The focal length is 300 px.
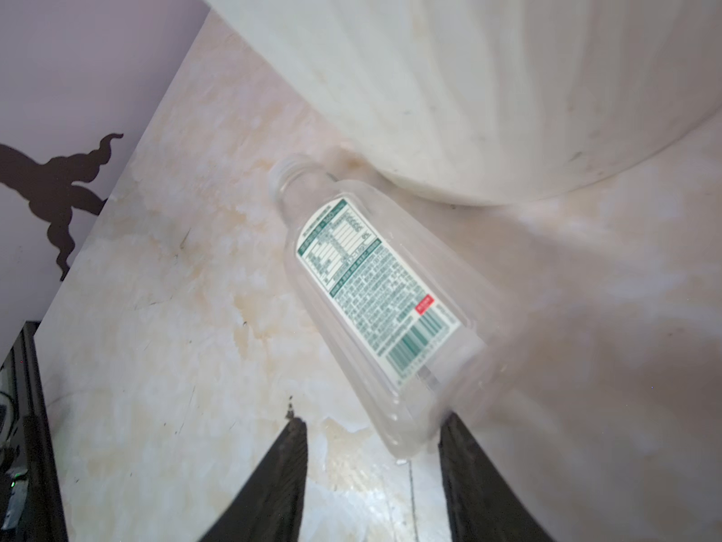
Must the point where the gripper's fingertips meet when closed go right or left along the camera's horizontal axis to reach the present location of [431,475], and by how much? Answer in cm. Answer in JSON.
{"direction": "right", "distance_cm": 2.8}

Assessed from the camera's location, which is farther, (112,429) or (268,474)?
(112,429)

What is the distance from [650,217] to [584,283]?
0.112 feet

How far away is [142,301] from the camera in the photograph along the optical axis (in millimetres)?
325

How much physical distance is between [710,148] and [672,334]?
0.070m

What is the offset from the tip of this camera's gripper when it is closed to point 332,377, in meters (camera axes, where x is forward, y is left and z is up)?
(0.079, 0.018, -0.010)

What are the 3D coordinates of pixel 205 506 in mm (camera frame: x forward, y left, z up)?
(200, 97, -138)

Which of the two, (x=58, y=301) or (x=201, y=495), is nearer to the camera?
(x=201, y=495)

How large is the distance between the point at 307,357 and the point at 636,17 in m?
0.188

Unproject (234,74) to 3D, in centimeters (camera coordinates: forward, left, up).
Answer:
(36.6, 15.3, 22.5)

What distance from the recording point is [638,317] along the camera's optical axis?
11.0cm

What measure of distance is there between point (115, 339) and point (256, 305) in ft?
0.706

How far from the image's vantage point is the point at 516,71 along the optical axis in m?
0.076

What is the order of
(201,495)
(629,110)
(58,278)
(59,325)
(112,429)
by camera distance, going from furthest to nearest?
(58,278) > (59,325) > (112,429) > (201,495) > (629,110)

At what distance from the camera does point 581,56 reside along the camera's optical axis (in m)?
0.072

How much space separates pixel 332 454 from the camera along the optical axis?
16.3cm

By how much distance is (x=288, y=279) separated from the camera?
0.217m

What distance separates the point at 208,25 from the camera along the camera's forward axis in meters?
0.477

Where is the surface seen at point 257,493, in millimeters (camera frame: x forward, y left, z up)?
(68, 22, -44)

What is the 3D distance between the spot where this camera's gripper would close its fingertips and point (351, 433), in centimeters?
7.2

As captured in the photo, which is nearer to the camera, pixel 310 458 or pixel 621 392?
pixel 621 392

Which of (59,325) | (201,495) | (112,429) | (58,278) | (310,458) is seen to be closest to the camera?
(310,458)

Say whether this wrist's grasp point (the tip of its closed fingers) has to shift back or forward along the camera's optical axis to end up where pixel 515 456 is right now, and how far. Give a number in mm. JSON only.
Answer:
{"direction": "forward", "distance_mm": 24}

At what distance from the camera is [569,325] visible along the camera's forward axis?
12.1 centimetres

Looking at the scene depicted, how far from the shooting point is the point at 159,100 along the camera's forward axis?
54.0 centimetres

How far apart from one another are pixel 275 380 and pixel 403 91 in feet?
0.565

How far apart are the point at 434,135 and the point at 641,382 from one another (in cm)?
11.0
